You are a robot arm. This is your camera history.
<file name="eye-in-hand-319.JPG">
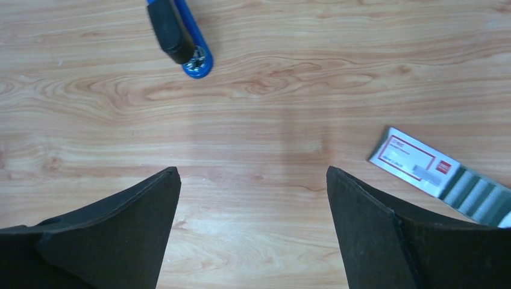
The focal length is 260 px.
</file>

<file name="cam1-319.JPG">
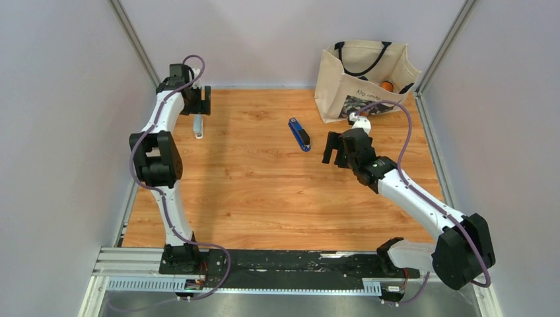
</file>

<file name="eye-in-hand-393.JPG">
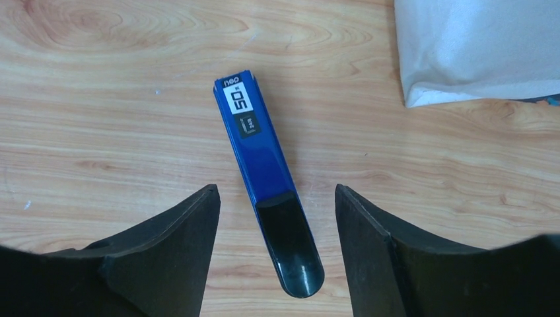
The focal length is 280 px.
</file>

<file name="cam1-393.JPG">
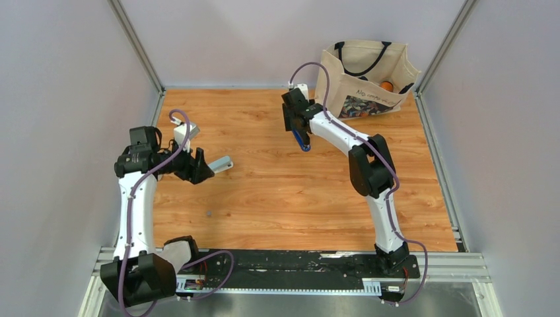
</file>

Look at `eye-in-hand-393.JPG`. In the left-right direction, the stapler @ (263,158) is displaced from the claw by 3 millimeters left.
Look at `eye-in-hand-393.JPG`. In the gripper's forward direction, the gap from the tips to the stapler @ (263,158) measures 27 millimeters.
